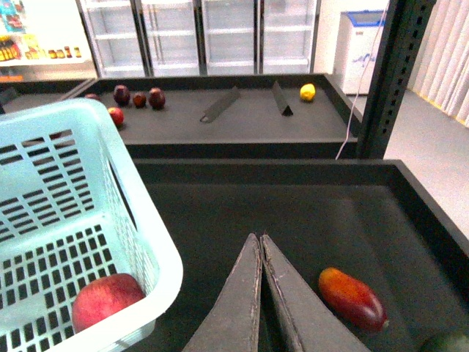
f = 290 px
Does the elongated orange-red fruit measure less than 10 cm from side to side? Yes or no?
Yes
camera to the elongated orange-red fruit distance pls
47.1 cm
